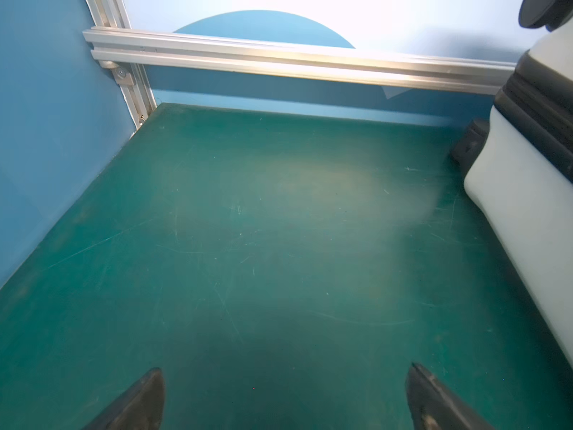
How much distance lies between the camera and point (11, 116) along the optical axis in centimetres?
23.4

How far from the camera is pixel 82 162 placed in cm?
30.4

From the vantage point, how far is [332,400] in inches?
5.80

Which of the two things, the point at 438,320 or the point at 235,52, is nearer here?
the point at 438,320

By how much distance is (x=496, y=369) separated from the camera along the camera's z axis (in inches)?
6.50

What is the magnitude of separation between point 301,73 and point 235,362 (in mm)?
328

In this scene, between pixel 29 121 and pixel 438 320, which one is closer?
pixel 438 320

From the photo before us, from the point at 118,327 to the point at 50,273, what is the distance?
8.1 centimetres

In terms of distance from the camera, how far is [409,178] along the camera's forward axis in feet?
0.987

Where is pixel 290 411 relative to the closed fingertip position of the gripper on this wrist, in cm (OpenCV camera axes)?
(0.4, 5.7, 5.1)

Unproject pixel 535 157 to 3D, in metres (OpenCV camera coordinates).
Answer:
(0.202, -0.044, 0.199)

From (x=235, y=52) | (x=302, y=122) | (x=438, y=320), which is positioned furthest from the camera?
(x=302, y=122)

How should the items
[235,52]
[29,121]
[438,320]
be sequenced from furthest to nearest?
[235,52] > [29,121] > [438,320]

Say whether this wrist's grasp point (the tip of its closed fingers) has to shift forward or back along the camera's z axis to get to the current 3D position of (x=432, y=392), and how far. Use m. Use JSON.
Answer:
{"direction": "back", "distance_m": 0.019}

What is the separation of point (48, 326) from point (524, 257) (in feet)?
1.221

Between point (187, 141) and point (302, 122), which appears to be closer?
point (187, 141)

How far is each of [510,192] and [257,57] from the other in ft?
1.050

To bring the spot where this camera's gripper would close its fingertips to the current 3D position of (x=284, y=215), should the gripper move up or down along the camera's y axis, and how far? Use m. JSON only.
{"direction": "up", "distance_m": 0.054}

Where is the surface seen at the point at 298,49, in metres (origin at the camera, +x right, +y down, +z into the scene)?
(0.015, -0.202, 0.328)

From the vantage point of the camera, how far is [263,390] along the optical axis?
0.487 ft

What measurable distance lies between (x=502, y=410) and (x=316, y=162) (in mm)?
261

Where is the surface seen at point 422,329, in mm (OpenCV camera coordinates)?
(104, 82, 180)

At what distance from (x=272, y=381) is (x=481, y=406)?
137mm

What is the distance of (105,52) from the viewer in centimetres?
32.4

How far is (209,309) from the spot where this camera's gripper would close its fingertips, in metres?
0.107

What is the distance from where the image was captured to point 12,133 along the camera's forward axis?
9.22 inches

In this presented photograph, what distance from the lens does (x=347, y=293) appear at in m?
0.196
